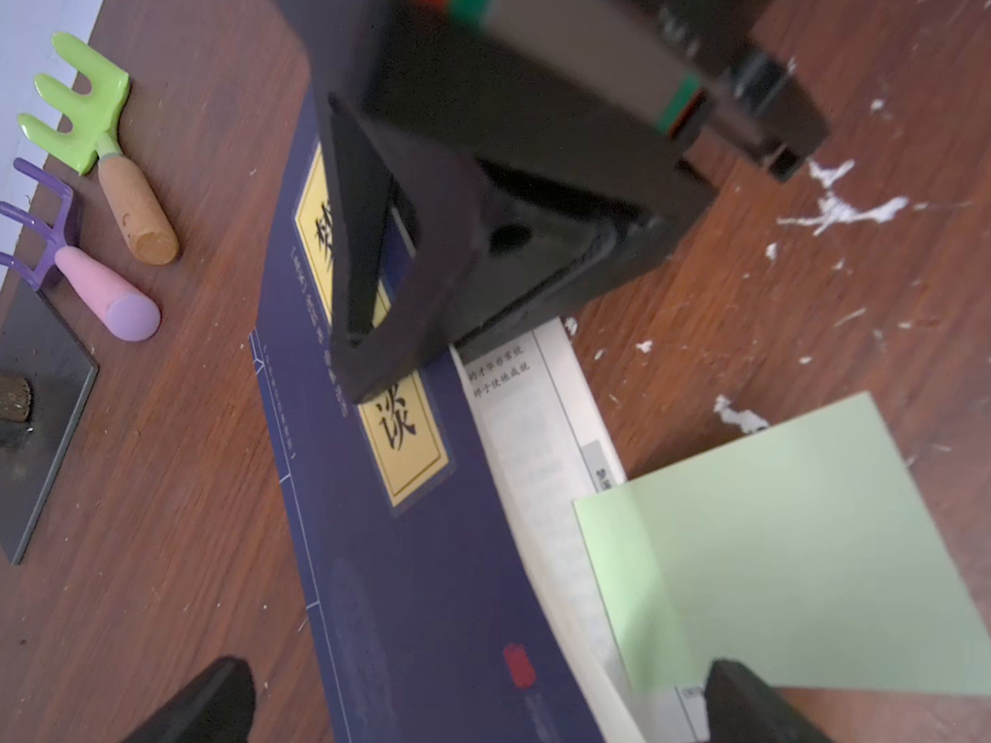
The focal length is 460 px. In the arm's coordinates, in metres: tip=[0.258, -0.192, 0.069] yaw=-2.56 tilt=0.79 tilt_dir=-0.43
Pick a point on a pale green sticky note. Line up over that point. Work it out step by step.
Pale green sticky note: pixel (785, 552)
Where the gripper would land: (485, 653)
Offset right in the image ≈ 0.060 m
Offset up in the image ≈ 0.016 m
Image right, in the arm's axes = (cos(yaw), sin(yaw)) = (cos(-2.56), sin(-2.56)) = (-0.836, -0.549)
Image up, in the arm's axes = (-sin(yaw), cos(yaw)) = (0.549, -0.836)
Move = offset right · image right + offset up · image up = 0.060 · (-0.836, -0.549) + 0.016 · (0.549, -0.836) = (-0.041, -0.046) m
New position = tip + move = (0.258, -0.192) + (-0.041, -0.046) = (0.217, -0.238) m
Length of the move = √((-0.041)² + (-0.046)²) = 0.062 m
Lined up already (within 0.02 m)? 0.062 ≥ 0.02, so no
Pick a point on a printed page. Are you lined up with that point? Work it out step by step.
Printed page: pixel (534, 460)
Where the gripper would land: (485, 653)
Offset right in the image ≈ -0.008 m (measured parallel to the ground, though from here the point appears right of the landing spot)
Offset up in the image ≈ 0.039 m
Image right, in the arm's axes = (cos(yaw), sin(yaw)) = (cos(-2.56), sin(-2.56)) = (-0.836, -0.549)
Image up, in the arm's axes = (-sin(yaw), cos(yaw)) = (0.549, -0.836)
Move = offset right · image right + offset up · image up = -0.008 · (-0.836, -0.549) + 0.039 · (0.549, -0.836) = (0.028, -0.028) m
New position = tip + move = (0.258, -0.192) + (0.028, -0.028) = (0.286, -0.220) m
Length of the move = √(0.028² + (-0.028)²) = 0.040 m
Lined up (within 0.02 m)? 0.040 ≥ 0.02, so no
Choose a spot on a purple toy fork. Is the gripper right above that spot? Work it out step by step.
Purple toy fork: pixel (90, 281)
Where the gripper would land: (485, 653)
Offset right in the image ≈ -0.265 m
Offset up in the image ≈ 0.141 m
Image right, in the arm's axes = (cos(yaw), sin(yaw)) = (cos(-2.56), sin(-2.56)) = (-0.836, -0.549)
Image up, in the arm's axes = (-sin(yaw), cos(yaw)) = (0.549, -0.836)
Move = offset right · image right + offset up · image up = -0.265 · (-0.836, -0.549) + 0.141 · (0.549, -0.836) = (0.299, 0.028) m
New position = tip + move = (0.258, -0.192) + (0.299, 0.028) = (0.557, -0.164) m
Length of the move = √(0.299² + 0.028²) = 0.300 m
Lined up (within 0.02 m)? 0.300 ≥ 0.02, so no
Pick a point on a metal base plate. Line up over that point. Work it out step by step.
Metal base plate: pixel (40, 423)
Where the gripper would land: (485, 653)
Offset right in the image ≈ -0.372 m
Offset up in the image ≈ 0.073 m
Image right, in the arm's axes = (cos(yaw), sin(yaw)) = (cos(-2.56), sin(-2.56)) = (-0.836, -0.549)
Image up, in the arm's axes = (-sin(yaw), cos(yaw)) = (0.549, -0.836)
Move = offset right · image right + offset up · image up = -0.372 · (-0.836, -0.549) + 0.073 · (0.549, -0.836) = (0.351, 0.143) m
New position = tip + move = (0.258, -0.192) + (0.351, 0.143) = (0.609, -0.049) m
Length of the move = √(0.351² + 0.143²) = 0.379 m
Lined up already (within 0.02 m)? 0.379 ≥ 0.02, so no
